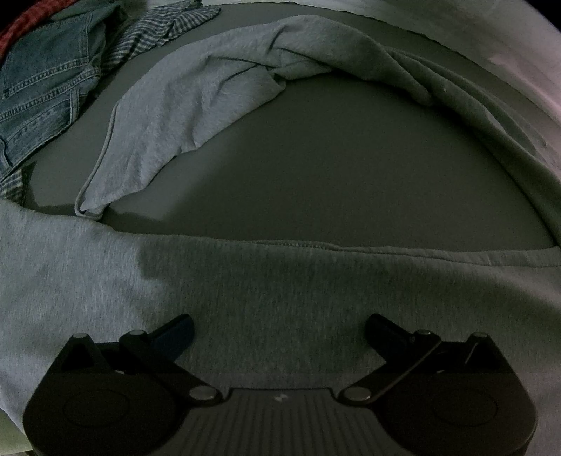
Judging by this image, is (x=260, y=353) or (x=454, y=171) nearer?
(x=260, y=353)

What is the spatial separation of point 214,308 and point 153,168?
0.375ft

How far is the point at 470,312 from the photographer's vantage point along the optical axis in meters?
0.130

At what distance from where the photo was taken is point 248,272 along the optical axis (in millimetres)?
148

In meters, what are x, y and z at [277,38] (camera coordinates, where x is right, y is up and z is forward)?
(-0.001, 0.194, 0.176)

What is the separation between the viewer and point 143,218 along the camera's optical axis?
167 millimetres

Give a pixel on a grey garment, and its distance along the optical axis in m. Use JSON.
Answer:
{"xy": [245, 287], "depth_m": 0.145}

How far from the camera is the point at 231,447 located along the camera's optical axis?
0.137 ft

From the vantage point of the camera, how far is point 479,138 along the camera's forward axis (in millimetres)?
182

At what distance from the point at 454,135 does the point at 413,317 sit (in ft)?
0.583

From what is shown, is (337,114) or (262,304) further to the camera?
(337,114)

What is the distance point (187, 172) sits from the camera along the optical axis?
17.8 centimetres

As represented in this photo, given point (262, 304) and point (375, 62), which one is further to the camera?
point (375, 62)

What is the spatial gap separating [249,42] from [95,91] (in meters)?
0.236

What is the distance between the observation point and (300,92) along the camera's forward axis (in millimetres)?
203

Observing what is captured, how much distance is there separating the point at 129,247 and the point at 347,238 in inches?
5.44

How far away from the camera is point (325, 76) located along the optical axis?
8.34 inches

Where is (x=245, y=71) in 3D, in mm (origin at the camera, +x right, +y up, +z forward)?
(-31, 166, 195)
